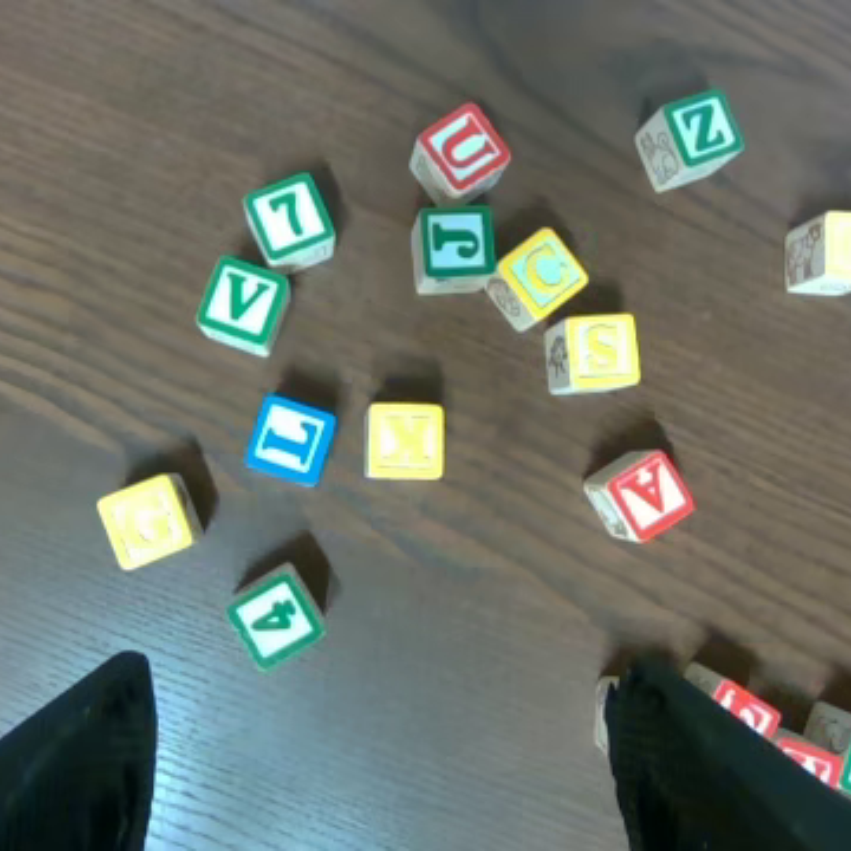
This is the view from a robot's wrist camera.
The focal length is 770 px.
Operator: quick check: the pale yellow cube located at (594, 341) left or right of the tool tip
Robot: Right.
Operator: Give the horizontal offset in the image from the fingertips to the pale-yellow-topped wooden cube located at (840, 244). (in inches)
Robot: Right: 8.0 in.
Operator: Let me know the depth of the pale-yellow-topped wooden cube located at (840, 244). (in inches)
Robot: 13.1 in.
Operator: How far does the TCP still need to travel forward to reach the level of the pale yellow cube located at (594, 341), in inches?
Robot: 9.2 in.
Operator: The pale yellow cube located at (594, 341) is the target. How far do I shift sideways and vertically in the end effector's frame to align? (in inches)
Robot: Right: 3.6 in / down: 1.5 in.
